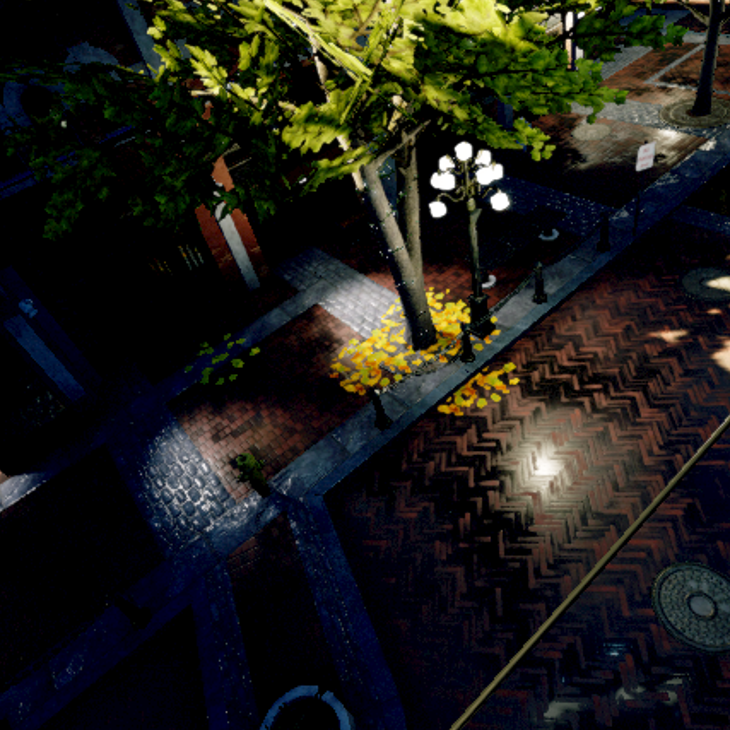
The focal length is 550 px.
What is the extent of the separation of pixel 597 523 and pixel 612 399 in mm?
2218

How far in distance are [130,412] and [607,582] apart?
8.71 metres

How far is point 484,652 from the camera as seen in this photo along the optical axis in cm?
675

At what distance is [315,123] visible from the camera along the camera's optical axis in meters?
5.69

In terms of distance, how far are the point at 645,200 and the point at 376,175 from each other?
7552 mm

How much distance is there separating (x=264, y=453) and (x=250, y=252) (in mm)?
5229

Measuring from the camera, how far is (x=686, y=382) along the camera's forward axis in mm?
8710

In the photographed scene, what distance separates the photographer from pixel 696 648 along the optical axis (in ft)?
20.7

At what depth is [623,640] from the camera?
653 centimetres

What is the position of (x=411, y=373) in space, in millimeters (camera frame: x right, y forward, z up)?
(757, 9079, -122)

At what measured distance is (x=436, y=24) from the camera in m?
4.45

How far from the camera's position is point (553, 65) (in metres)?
4.28

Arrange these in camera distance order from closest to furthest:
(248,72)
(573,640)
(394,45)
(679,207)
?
(394,45), (573,640), (248,72), (679,207)

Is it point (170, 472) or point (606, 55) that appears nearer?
point (606, 55)

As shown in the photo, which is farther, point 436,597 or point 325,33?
point 436,597

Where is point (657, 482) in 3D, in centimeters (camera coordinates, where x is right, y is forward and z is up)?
(407, 770, -163)

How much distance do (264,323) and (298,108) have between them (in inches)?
273

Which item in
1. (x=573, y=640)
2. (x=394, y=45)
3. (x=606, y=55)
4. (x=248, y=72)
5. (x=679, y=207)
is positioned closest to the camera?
(x=394, y=45)

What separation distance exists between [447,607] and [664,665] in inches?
97.4

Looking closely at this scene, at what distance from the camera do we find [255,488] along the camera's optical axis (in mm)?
8549

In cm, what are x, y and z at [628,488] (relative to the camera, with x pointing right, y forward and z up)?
(368, 774, -170)

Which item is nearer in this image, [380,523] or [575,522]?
[575,522]

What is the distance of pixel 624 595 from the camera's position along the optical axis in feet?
22.4
